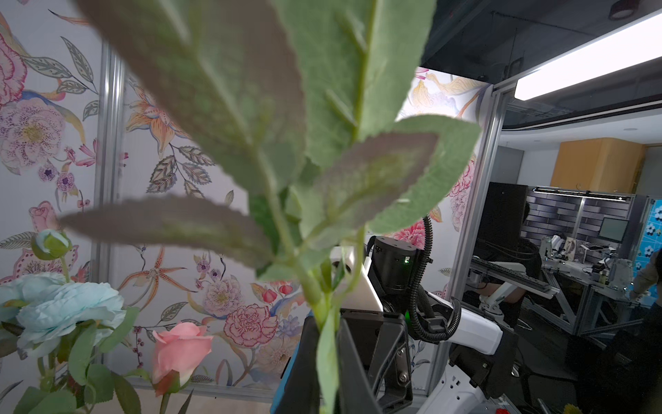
checking depth order, the pink rose seen at 181,349 or the leafy green stem seen at 323,312 nearer the camera?
a. the leafy green stem b. the pink rose
a
Figure out whether pixel 444,222 or pixel 56,14 is nearer the camera.
a. pixel 56,14 b. pixel 444,222
a
Tell which is farther away: pixel 584,48 or pixel 310,357.
a. pixel 584,48 b. pixel 310,357
a
Which is at less depth: pixel 217,275 or pixel 443,325?
a. pixel 443,325 b. pixel 217,275
a
Tell me the distance between the camera and pixel 106,116.
a. 59.5 cm b. 37.8 cm
a
